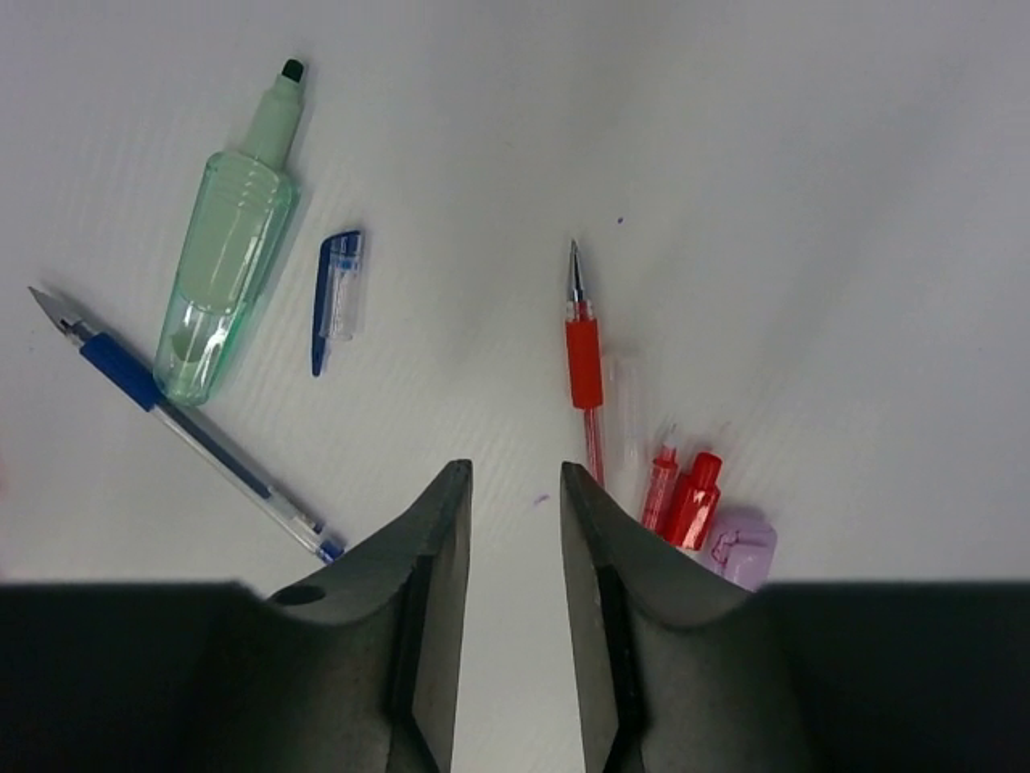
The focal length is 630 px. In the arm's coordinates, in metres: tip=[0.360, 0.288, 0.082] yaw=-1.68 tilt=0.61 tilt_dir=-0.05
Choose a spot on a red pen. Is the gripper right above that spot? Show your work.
Red pen: pixel (583, 363)
Where the gripper would land: (524, 397)
Error right in the picture: about 0.020 m
Error up in the picture: about 0.014 m
Picture right, in the arm's axes = (cos(yaw), sin(yaw)) = (cos(-1.68), sin(-1.68)) = (-0.109, -0.994)
Picture up, in the arm's axes = (-sin(yaw), cos(yaw)) = (0.994, -0.109)
Move = error right * picture right + error up * picture up = 0.020 * (-0.109, -0.994) + 0.014 * (0.994, -0.109) = (0.012, -0.021) m
Target = tip + move = (0.360, 0.288) + (0.012, -0.021) = (0.372, 0.267) m
Distance to move = sqrt(0.012^2 + (-0.021)^2) = 0.024 m
Lined up (within 0.02 m)? 0.024 >= 0.02, so no
